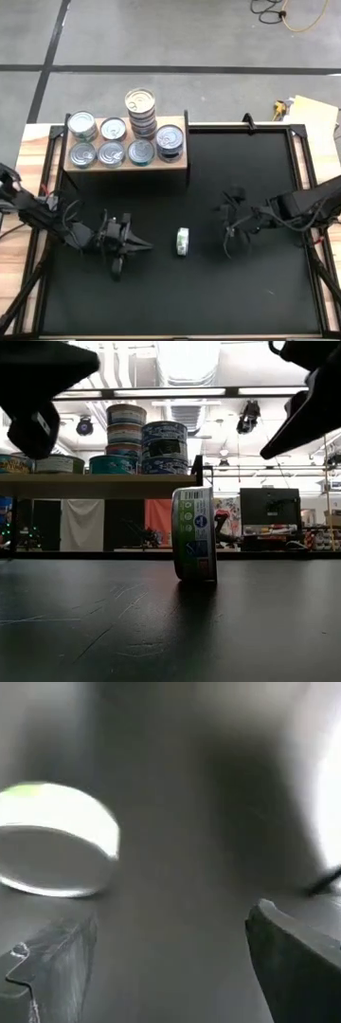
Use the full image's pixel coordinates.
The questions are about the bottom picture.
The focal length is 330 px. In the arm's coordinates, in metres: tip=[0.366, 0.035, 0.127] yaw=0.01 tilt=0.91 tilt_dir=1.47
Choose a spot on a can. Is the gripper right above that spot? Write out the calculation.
Can: at (48, 839)
Where the gripper would land: (134, 990)
Error right in the image: about -0.059 m
Error up in the image: about 0.066 m
Image right, in the arm's axes = (cos(yaw), sin(yaw)) = (cos(0.01), sin(0.01)) = (1.000, 0.010)
Image up, in the arm's axes = (-sin(yaw), cos(yaw)) = (-0.010, 1.000)
Move = error right * image right + error up * image up = -0.059 * (1.000, 0.010) + 0.066 * (-0.010, 1.000) = (-0.060, 0.065) m
Target = tip + move = (0.366, 0.035) + (-0.060, 0.065) = (0.306, 0.100) m
Distance to move = sqrt((-0.060)^2 + 0.065^2) = 0.088 m
Lined up (within 0.02 m)? 0.088 >= 0.02, so no
